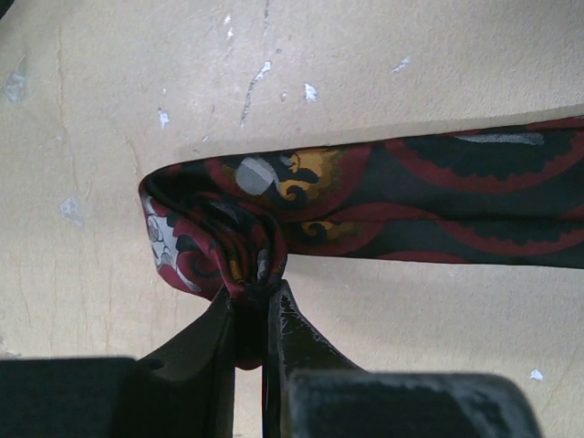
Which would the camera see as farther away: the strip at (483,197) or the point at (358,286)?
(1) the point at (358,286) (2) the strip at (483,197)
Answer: 1
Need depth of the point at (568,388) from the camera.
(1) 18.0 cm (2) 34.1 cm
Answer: 1
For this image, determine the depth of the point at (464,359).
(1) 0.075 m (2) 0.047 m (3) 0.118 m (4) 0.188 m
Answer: 4
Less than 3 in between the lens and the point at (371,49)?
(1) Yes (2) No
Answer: 2
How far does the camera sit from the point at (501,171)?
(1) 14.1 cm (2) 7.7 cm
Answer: 1
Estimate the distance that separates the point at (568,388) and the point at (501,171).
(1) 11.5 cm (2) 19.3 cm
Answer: 1
